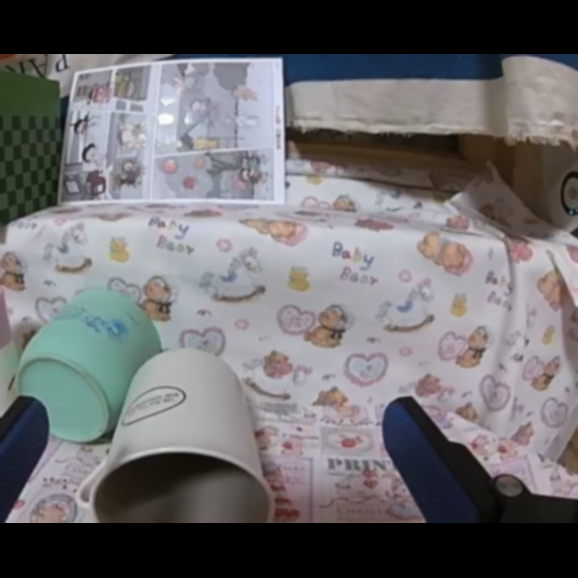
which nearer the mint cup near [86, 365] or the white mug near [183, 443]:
The white mug.
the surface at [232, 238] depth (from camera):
28cm.
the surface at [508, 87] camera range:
21cm.
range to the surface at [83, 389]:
22cm.
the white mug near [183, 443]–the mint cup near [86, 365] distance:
11cm.
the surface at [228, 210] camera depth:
33cm.
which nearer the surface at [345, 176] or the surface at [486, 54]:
The surface at [486, 54].
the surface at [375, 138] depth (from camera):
40cm.
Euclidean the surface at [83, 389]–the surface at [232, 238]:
14cm.
